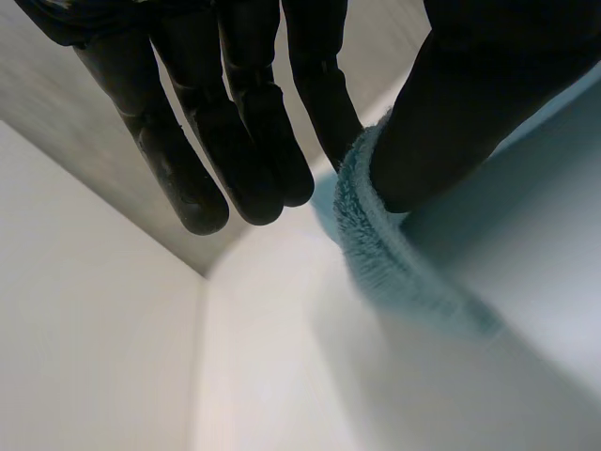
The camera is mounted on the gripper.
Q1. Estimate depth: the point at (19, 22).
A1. 51.5 cm

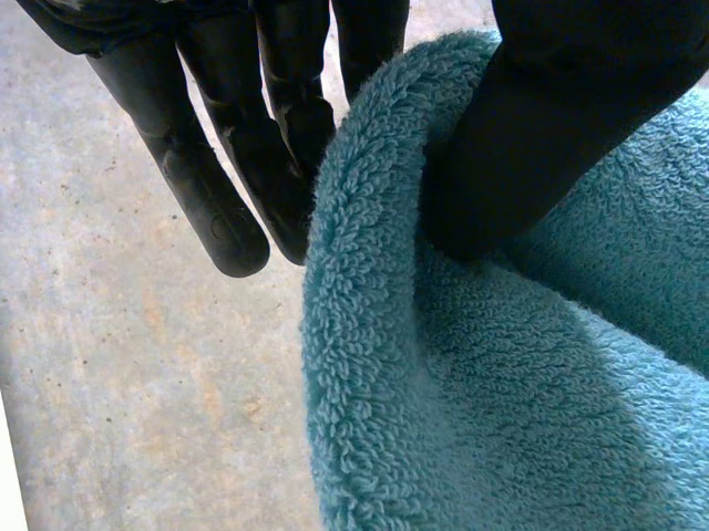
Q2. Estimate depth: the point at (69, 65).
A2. 77.7 cm

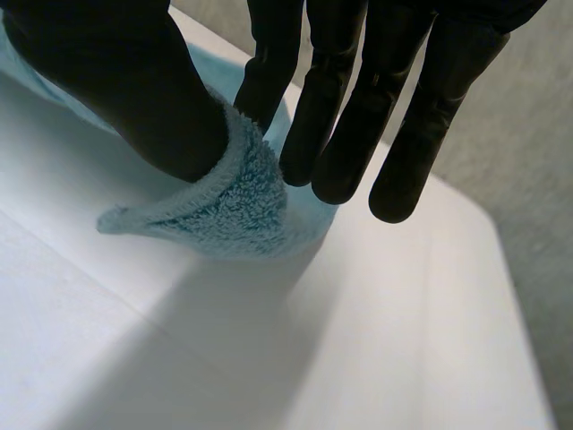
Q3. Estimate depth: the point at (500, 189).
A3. 60.9 cm

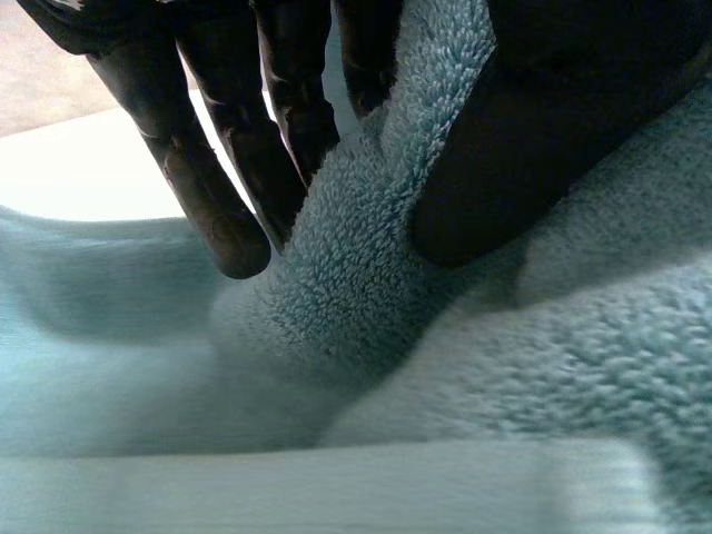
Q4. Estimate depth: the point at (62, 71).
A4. 63.4 cm

